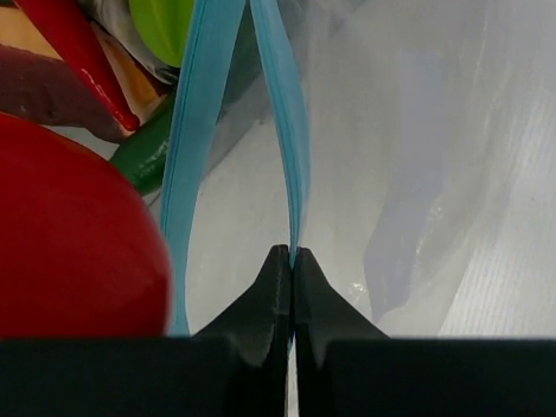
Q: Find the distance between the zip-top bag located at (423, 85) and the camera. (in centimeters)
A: 25.5 centimeters
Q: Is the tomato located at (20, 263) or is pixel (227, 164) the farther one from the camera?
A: Pixel (227, 164)
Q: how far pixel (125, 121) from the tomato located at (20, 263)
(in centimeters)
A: 21.2 centimeters
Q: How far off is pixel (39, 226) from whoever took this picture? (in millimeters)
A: 82 millimeters
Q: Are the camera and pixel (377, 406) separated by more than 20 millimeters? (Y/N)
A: Y
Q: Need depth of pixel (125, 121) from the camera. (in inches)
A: 10.9 inches
